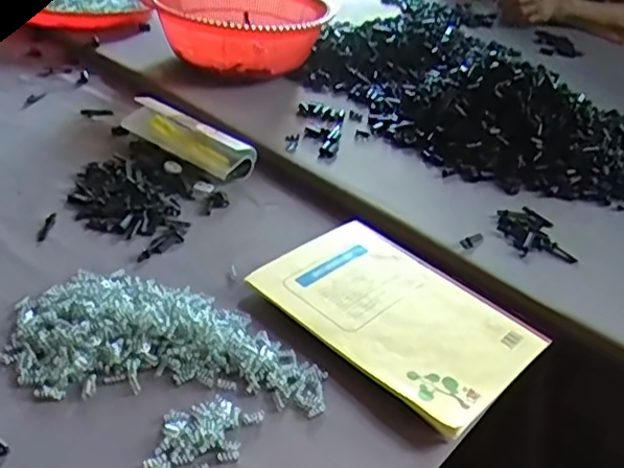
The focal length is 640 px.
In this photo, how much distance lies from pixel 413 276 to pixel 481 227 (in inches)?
4.81

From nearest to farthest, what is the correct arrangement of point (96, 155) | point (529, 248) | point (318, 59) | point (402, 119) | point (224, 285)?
point (224, 285)
point (529, 248)
point (96, 155)
point (402, 119)
point (318, 59)

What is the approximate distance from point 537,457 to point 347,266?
1.006 ft

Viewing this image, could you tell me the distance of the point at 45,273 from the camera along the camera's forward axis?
52.5 centimetres

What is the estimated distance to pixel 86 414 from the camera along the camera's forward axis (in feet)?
1.36

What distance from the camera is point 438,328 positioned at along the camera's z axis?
0.49 metres

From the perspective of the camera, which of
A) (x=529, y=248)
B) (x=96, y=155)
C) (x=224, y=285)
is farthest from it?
(x=96, y=155)

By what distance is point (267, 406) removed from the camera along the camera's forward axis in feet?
1.42

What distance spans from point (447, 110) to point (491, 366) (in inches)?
15.71

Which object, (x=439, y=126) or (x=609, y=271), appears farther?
(x=439, y=126)

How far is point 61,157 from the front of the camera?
68.3 centimetres

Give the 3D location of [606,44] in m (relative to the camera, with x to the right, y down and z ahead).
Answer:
(0.596, -0.384, 1.279)

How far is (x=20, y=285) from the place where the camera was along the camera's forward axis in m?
0.51

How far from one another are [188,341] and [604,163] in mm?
533

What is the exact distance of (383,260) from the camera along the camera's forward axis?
1.858 feet

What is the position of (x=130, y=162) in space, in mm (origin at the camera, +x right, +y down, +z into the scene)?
(-186, -73, 670)

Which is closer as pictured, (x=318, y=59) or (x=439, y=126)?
(x=439, y=126)

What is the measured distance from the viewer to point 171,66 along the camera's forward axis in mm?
875

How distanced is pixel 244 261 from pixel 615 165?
46.4 cm

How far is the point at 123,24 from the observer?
3.193 ft

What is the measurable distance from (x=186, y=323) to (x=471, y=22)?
1.03m

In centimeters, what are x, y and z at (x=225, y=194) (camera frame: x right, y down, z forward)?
(-8.6, -3.9, 64.7)
